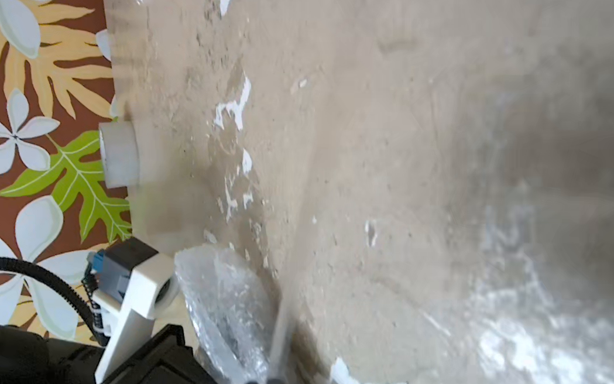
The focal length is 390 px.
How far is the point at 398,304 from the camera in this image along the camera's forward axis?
0.150 metres

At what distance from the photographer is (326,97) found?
16.7 centimetres

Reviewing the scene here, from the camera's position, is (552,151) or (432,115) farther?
(432,115)

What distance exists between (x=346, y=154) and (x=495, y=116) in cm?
6.2

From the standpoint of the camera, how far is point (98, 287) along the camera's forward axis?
0.816ft

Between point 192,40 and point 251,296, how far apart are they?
190 mm

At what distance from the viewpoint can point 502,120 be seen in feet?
0.357

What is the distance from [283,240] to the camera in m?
0.216

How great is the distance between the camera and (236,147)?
253mm

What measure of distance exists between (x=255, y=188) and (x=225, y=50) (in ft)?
0.286

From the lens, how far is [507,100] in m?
0.107

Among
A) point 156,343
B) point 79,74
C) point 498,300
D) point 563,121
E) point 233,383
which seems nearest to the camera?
point 563,121

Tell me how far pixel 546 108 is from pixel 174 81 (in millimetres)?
324

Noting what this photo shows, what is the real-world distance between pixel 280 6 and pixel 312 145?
6.6 centimetres

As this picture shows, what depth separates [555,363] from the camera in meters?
0.107

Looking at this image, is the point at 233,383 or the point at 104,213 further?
the point at 104,213

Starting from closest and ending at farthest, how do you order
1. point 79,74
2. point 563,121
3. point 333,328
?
1. point 563,121
2. point 333,328
3. point 79,74

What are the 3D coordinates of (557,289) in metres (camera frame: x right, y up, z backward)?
(0.059, -0.022, -0.104)

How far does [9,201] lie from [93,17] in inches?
14.46

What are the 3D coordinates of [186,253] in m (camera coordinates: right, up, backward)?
(-0.070, -0.033, -0.220)

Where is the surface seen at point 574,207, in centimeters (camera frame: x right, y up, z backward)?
(6.0, -0.3, -9.9)

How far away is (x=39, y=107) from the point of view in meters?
0.679

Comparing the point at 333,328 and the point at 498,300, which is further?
the point at 333,328
